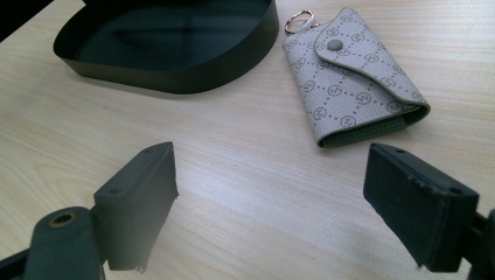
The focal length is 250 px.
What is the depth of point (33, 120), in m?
0.282
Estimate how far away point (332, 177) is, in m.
0.153
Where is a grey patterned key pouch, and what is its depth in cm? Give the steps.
Location: (363, 99)
Opposite edges: (302, 94), (394, 61)
Size in pixels = sqrt((394 - 302)^2 + (94 - 61)^2) = 98 px
Physical size: about 6.0 cm
Distance from the camera = focal length * physical size / size in pixels = 250 * 6.0 / 98 = 15.3 cm
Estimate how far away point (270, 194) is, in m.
0.158
